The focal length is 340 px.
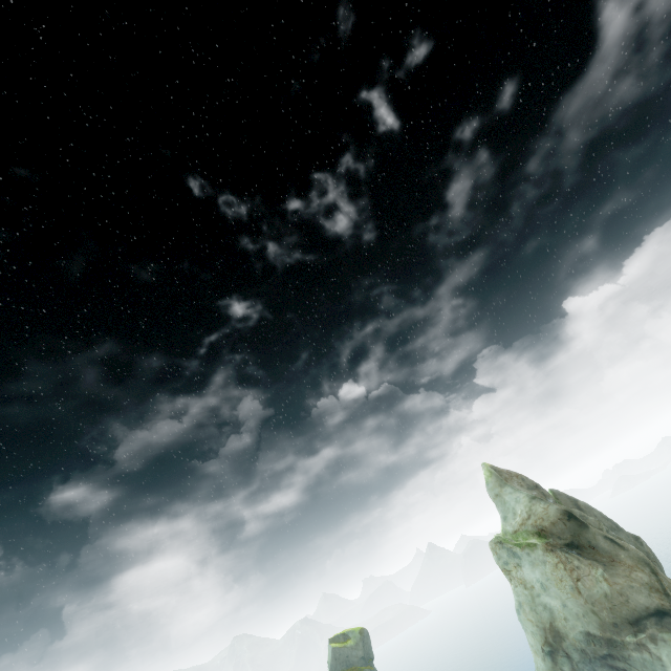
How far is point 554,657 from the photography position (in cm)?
2848

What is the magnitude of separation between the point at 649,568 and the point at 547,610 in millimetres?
9131

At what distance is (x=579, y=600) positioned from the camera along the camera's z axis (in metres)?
28.4

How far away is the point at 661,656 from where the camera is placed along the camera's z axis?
24734 millimetres

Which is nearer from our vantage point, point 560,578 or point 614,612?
point 614,612

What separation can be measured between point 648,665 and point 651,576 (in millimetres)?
6190

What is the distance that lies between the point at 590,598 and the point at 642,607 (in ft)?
10.9

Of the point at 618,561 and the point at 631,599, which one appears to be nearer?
the point at 631,599

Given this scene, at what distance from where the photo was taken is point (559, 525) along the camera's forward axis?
106ft

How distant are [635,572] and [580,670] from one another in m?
9.07

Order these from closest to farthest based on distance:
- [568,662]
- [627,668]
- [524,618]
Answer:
[627,668], [568,662], [524,618]

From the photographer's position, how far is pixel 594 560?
29.8 metres

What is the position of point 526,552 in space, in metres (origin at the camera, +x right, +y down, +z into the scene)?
(18.46, 20.89, 32.38)

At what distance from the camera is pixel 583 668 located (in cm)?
2717

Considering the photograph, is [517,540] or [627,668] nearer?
[627,668]

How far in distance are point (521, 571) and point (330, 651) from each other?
3869 centimetres

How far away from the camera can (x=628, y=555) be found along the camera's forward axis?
96.5ft

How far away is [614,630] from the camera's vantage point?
87.5 feet

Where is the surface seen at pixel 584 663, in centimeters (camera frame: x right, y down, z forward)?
(2018, 2655, 2719)

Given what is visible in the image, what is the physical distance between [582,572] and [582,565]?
0.58 metres

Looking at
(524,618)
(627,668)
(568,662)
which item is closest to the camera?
(627,668)

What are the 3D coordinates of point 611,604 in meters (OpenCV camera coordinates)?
(22.49, 21.89, 27.31)

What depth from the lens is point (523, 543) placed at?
3288 cm
